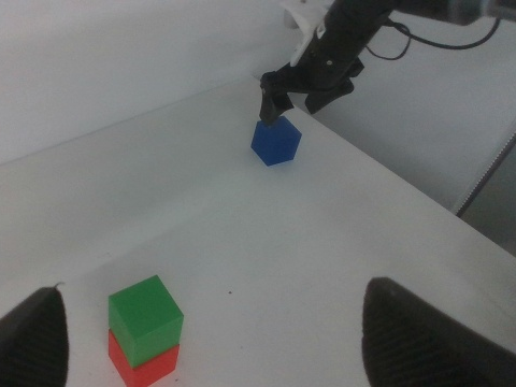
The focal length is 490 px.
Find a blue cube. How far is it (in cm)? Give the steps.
Location: (276, 138)
Edge pixels: (251, 146), (302, 134)
Apparent span = √((302 − 251)² + (146 − 134)²) = 52 px
Real span ≈ 8.0 cm
Depth = focal length × real span / apparent span = 490 × 8.0 / 52 = 75.4 cm
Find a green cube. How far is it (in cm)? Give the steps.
Location: (145, 315)
Edge pixels: (128, 287), (163, 351)
Apparent span = √((163 − 128)² + (351 − 287)²) = 73 px
Real span ≈ 6.7 cm
Depth = focal length × real span / apparent span = 490 × 6.7 / 73 = 45.0 cm
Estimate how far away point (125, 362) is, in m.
0.453
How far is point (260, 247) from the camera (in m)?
0.624
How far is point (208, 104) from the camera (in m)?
0.836
